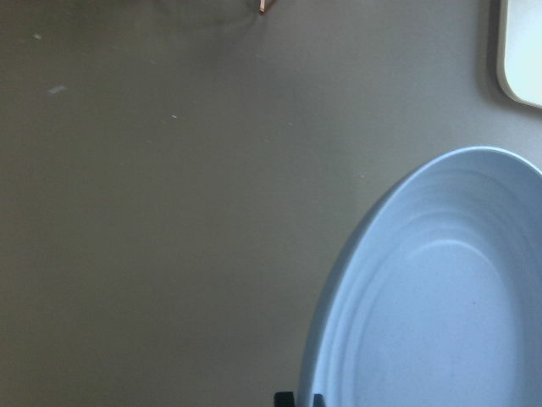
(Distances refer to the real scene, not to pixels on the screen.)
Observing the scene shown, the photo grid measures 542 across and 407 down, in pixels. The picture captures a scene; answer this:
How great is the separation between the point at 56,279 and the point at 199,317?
98 millimetres

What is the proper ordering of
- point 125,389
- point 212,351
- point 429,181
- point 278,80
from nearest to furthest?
1. point 429,181
2. point 125,389
3. point 212,351
4. point 278,80

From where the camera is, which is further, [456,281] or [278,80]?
[278,80]

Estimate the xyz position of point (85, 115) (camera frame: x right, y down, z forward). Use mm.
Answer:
(-121, -58, 255)

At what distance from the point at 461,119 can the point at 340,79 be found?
14.2 centimetres

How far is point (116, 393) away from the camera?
262 mm

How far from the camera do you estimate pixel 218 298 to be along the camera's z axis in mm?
291

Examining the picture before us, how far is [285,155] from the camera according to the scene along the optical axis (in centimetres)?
31.3

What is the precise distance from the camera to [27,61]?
0.795 feet

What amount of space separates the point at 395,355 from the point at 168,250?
162 millimetres

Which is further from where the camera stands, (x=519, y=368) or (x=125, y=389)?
(x=125, y=389)

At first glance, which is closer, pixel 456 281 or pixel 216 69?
pixel 456 281

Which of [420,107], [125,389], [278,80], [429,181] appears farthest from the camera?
[420,107]

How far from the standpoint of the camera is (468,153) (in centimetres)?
19.9

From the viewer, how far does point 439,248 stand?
8.34 inches

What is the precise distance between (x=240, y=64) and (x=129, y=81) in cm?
8.3

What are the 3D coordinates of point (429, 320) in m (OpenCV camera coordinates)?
(0.084, 0.060, 0.208)

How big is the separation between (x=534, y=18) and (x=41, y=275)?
53.6 centimetres

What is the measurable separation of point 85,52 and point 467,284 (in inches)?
10.78

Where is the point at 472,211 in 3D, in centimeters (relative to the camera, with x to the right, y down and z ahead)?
(11.0, 0.3, 21.6)

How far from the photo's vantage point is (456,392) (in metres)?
0.213

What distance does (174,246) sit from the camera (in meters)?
0.278

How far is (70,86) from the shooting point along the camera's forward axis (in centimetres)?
25.2
